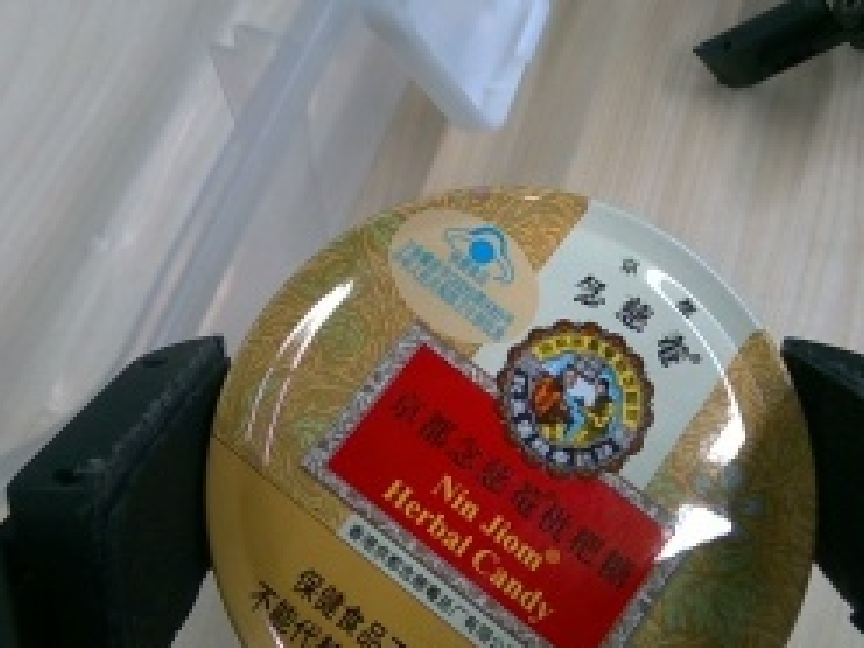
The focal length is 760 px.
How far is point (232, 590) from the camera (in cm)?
8.1
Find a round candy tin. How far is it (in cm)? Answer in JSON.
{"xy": [512, 481], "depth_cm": 8.1}
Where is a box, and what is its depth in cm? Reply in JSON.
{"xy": [40, 117], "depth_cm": 25.3}
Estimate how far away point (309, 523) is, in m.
0.081
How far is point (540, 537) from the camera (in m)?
0.080
